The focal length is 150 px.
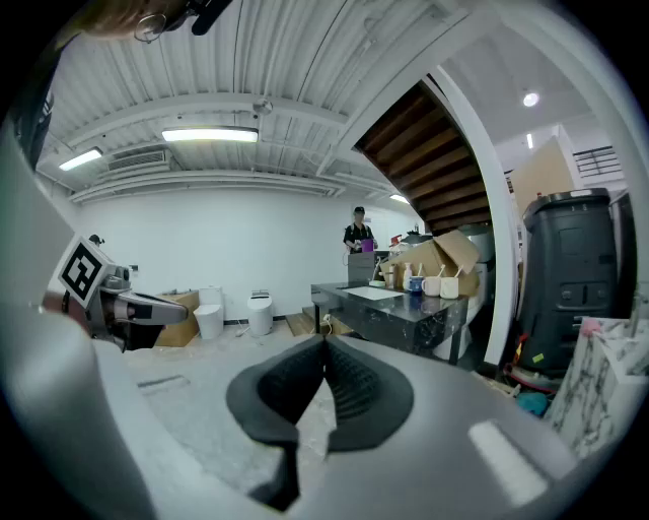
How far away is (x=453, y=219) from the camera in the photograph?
2.129 metres

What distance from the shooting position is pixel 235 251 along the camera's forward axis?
95.49 inches

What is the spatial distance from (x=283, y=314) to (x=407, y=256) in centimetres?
246.0

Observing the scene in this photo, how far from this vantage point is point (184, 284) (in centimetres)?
203.8

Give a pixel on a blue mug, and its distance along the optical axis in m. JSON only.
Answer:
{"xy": [414, 284], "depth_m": 0.771}

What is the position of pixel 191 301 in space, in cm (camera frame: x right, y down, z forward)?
(-201.3, 62.2, 181.3)

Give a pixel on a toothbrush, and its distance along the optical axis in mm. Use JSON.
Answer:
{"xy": [459, 271], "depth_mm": 610}

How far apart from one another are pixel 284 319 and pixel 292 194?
2418 millimetres

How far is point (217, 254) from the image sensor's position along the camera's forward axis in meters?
2.297

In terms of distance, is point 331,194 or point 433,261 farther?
point 331,194

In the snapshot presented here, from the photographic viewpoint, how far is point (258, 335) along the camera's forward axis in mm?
2067

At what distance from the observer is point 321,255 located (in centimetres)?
306.5

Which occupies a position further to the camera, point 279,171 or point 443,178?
point 279,171

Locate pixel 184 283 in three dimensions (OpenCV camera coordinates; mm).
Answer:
(-2409, 415, 2038)

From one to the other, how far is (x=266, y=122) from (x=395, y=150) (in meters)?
1.759

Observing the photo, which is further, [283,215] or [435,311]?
[283,215]

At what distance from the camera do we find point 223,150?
1.838m

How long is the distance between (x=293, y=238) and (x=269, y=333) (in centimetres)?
172.0

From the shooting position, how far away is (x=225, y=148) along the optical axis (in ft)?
5.940
